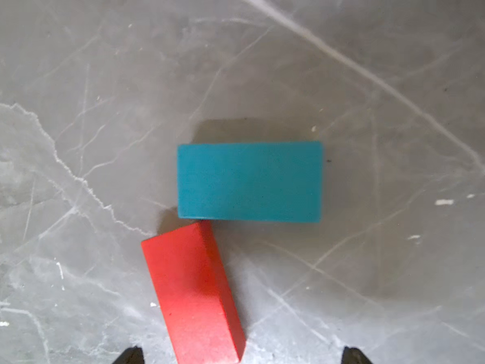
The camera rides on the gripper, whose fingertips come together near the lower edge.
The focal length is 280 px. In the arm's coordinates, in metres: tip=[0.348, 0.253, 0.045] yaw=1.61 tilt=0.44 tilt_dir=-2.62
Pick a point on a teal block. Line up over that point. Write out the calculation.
Teal block: at (249, 179)
Going straight down, the gripper lands at: (254, 313)
Offset right in the picture ≈ 0.000 m
Offset up in the picture ≈ 0.059 m
Picture right, in the arm's axes = (cos(yaw), sin(yaw)) = (cos(1.61), sin(1.61)) = (-0.039, 0.999)
Picture up, in the arm's axes = (-sin(yaw), cos(yaw)) = (-0.999, -0.039)
Move = offset right · picture right + offset up · picture up = 0.000 · (-0.039, 0.999) + 0.059 · (-0.999, -0.039) = (-0.059, -0.002) m
Target = tip + move = (0.348, 0.253) + (-0.059, -0.002) = (0.289, 0.251) m
Length of the move = √((-0.059)² + (-0.002)²) = 0.059 m
Lined up already (within 0.02 m)? 0.059 ≥ 0.02, so no
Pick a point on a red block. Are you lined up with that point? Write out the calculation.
Red block: at (195, 298)
Going straight down, the gripper lands at: (254, 313)
Offset right in the picture ≈ -0.024 m
Offset up in the picture ≈ 0.011 m
Picture right, in the arm's axes = (cos(yaw), sin(yaw)) = (cos(1.61), sin(1.61)) = (-0.039, 0.999)
Picture up, in the arm's axes = (-sin(yaw), cos(yaw)) = (-0.999, -0.039)
Move = offset right · picture right + offset up · picture up = -0.024 · (-0.039, 0.999) + 0.011 · (-0.999, -0.039) = (-0.010, -0.024) m
Target = tip + move = (0.348, 0.253) + (-0.010, -0.024) = (0.338, 0.229) m
Length of the move = √((-0.010)² + (-0.024)²) = 0.026 m
Lined up (within 0.02 m)? 0.026 ≥ 0.02, so no
